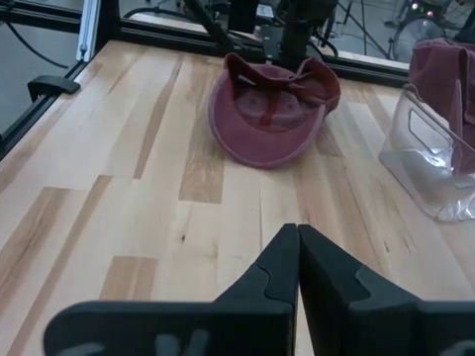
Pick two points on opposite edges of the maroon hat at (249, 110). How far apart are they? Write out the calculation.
Actual size ≈ 16.3 cm
Endpoints: (208, 108), (326, 115)
Apparent size = √((326 − 208)² + (115 − 108)²) = 118 px
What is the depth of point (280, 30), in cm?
69.5
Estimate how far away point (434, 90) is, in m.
0.431
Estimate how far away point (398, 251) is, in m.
0.347
